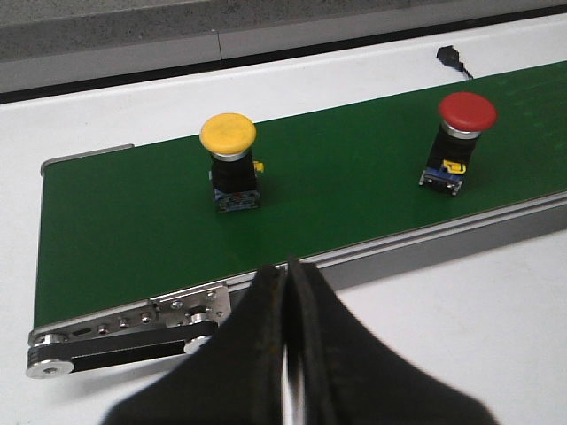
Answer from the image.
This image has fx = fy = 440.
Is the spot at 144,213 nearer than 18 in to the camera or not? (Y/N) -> Y
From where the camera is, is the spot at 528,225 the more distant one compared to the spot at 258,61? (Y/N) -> N
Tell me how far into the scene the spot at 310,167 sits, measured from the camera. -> roughly 14.8 in
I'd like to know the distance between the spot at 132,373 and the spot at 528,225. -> roughly 14.2 in
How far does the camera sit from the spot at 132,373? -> roughly 13.3 in
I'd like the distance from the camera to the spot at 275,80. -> roughly 22.0 in
